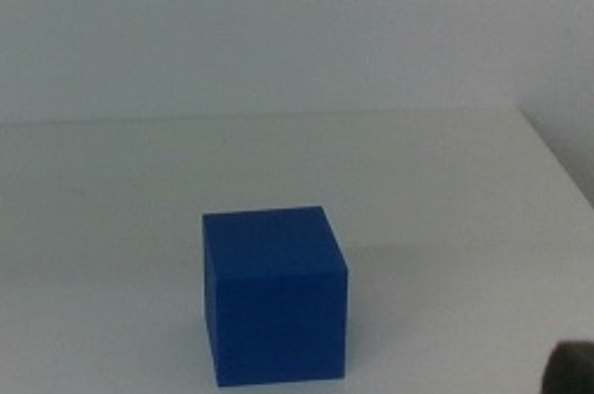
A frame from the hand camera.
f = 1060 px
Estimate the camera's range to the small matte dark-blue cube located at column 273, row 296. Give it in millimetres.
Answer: 395 millimetres
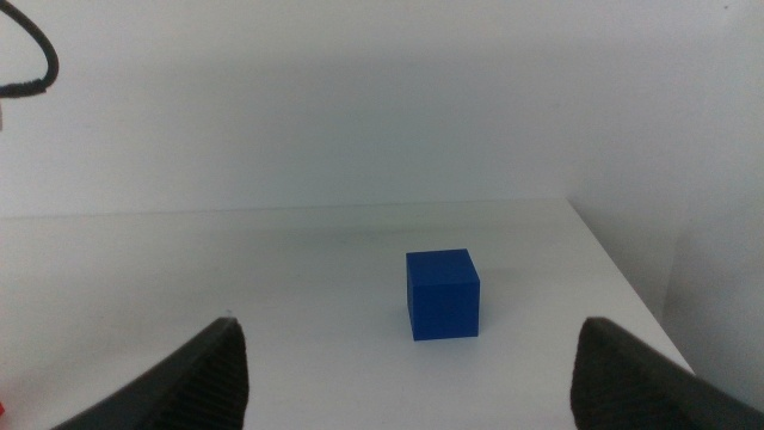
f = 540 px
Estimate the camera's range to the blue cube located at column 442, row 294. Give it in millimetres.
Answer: 395 millimetres
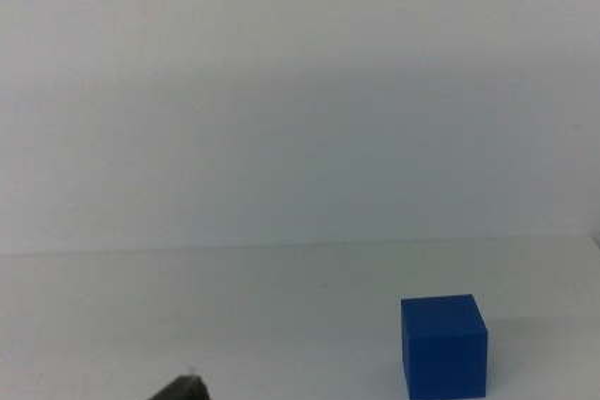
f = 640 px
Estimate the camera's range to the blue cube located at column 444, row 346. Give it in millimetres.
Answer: 393 millimetres
